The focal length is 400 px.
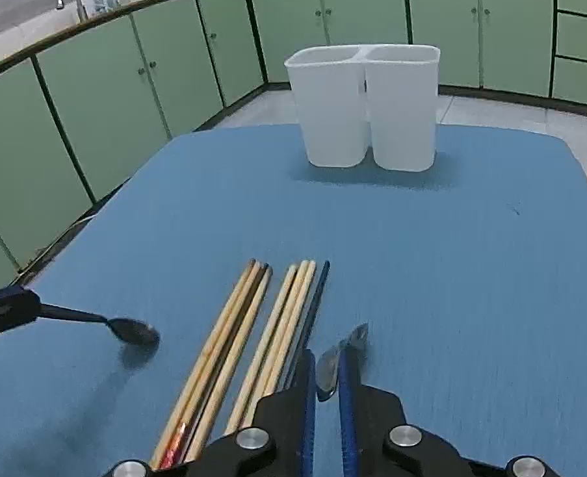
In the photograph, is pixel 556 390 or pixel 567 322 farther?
pixel 567 322

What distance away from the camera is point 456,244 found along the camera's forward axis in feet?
1.013

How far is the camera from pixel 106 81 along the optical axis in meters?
1.440

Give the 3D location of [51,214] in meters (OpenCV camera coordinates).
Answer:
(-0.954, -0.103, 1.358)

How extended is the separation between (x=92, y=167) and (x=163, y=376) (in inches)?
58.57

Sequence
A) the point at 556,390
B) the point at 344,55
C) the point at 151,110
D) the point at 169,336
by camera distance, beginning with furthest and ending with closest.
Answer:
1. the point at 151,110
2. the point at 344,55
3. the point at 169,336
4. the point at 556,390

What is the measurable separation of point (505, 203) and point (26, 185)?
1.511m

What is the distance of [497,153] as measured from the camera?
409 millimetres

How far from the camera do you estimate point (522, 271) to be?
27.1 centimetres

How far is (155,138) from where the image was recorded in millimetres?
1742

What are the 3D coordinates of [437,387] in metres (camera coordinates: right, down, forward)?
(0.086, 0.089, 0.216)

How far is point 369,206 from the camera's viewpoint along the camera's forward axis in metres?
0.370

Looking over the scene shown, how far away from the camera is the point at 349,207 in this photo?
0.374 m

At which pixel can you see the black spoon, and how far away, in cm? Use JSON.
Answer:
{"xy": [138, 332], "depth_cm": 28.2}

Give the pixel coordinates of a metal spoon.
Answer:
[329, 379]

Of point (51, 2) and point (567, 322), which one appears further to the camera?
point (51, 2)

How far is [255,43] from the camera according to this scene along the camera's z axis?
2.216m

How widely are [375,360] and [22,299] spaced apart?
8.55 inches

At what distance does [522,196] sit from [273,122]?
5.689 ft
